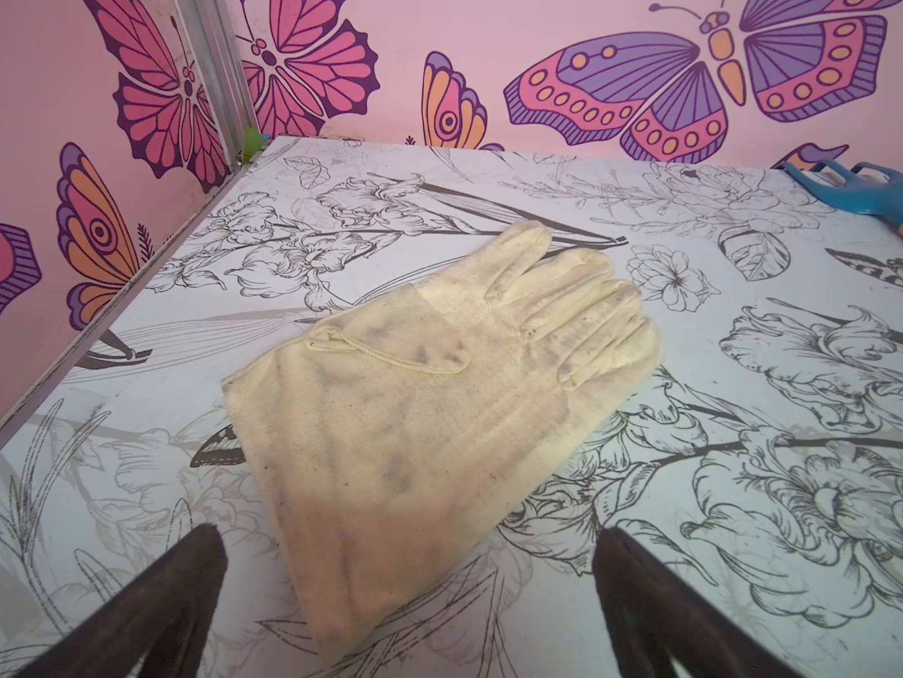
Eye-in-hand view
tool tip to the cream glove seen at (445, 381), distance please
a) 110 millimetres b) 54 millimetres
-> a
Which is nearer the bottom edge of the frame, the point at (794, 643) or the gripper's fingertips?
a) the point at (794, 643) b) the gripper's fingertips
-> a
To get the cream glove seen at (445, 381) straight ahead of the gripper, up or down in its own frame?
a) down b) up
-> a
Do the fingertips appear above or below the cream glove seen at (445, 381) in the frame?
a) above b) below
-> b
